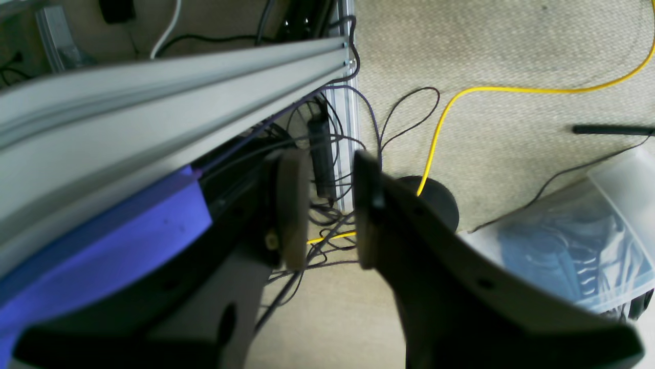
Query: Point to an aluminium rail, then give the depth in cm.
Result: (154, 97), 15.1 centimeters
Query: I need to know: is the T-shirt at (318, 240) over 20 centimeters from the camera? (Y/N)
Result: I can't find the T-shirt in this picture.
